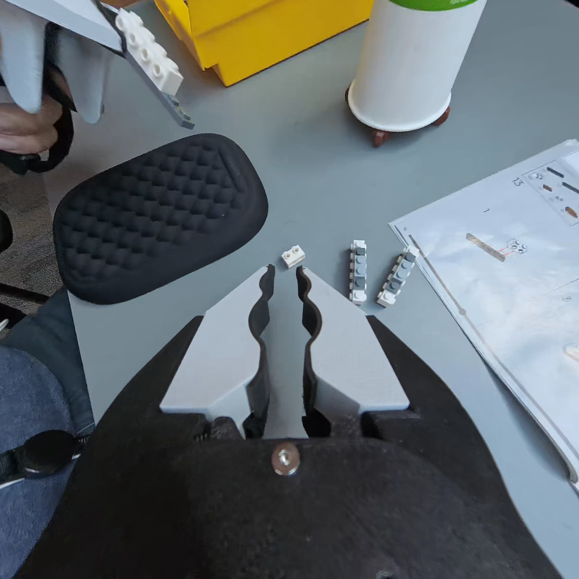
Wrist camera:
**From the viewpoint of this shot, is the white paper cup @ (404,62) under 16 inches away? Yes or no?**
yes

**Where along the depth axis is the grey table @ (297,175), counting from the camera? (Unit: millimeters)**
225 millimeters

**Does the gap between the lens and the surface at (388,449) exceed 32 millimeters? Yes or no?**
yes

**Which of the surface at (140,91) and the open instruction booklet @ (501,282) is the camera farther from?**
the surface at (140,91)

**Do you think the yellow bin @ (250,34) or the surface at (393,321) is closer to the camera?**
the surface at (393,321)

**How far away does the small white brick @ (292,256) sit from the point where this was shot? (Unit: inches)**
7.5 inches

